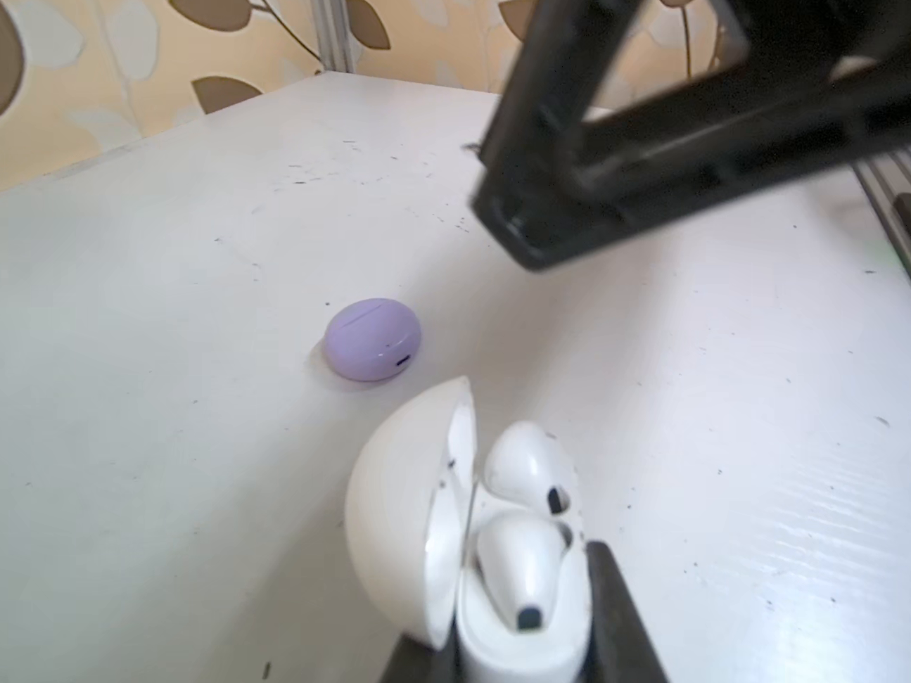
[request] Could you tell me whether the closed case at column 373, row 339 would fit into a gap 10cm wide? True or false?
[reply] true
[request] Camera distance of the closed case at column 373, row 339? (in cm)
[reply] Looks like 24.1cm.
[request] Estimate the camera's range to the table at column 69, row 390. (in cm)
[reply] About 23.3cm.
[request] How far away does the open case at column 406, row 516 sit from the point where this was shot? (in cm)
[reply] Close to 6.8cm.
